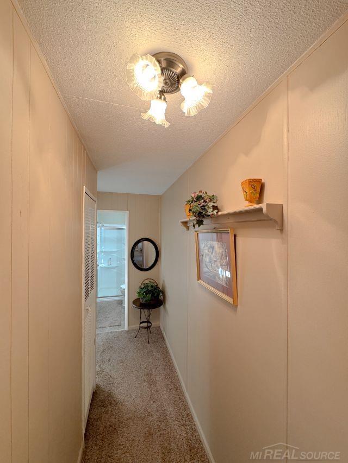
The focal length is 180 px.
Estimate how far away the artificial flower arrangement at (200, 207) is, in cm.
139.1
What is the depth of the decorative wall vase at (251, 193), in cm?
96.4
